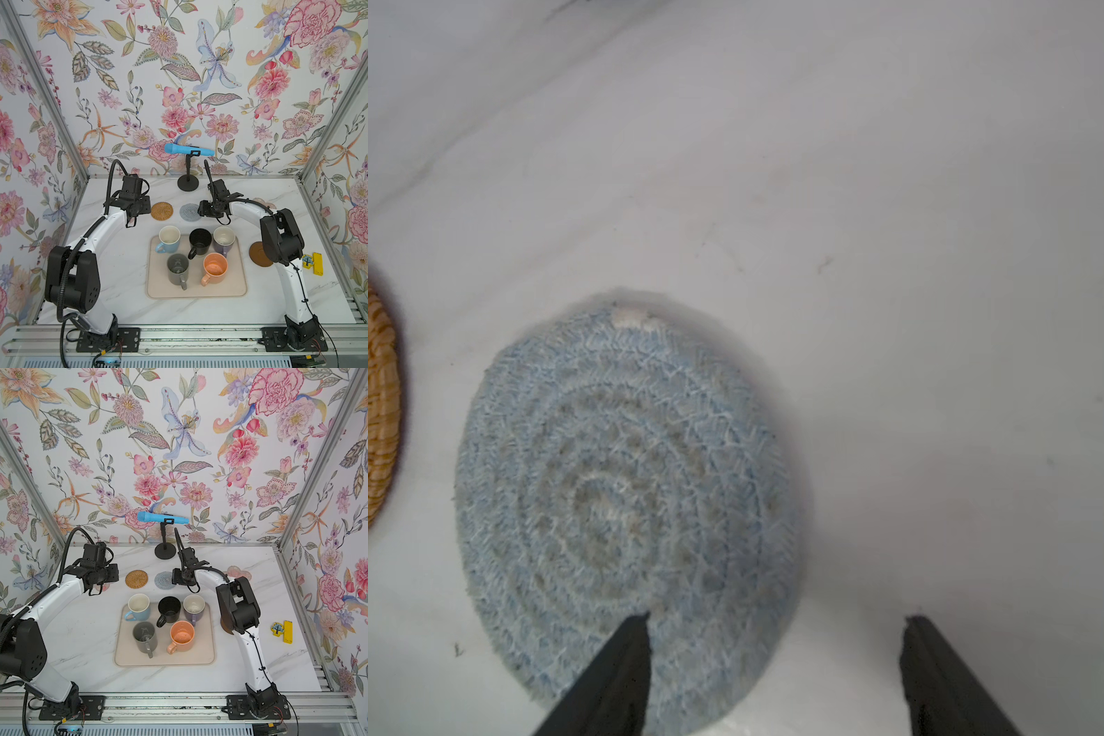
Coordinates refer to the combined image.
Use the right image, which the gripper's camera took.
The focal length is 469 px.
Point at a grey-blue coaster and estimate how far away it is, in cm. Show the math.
Location: (628, 507)
Opposite edges: (538, 327), (720, 719)
Size in pixels = √((720 - 538)² + (719 - 327)²) = 432 px
Actual size ≈ 10.6 cm
Distance from the camera = focal length × actual size / size in pixels = 469 × 10.6 / 432 = 11.5 cm
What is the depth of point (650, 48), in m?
0.126
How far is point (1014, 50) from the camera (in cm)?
9.5
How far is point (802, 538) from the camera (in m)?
0.107
